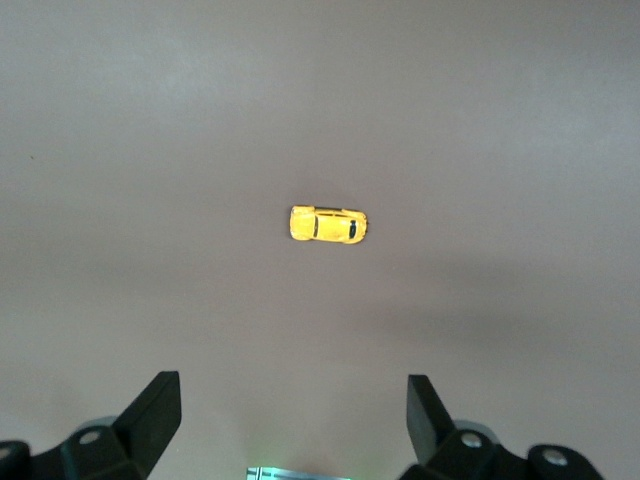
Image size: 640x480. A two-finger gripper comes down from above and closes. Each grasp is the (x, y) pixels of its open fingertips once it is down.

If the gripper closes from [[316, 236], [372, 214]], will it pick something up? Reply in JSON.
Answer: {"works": false, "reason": "finger_hits_object"}

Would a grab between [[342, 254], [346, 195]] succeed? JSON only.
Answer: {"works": true}

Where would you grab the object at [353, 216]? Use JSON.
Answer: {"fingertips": [[326, 244], [330, 201]]}

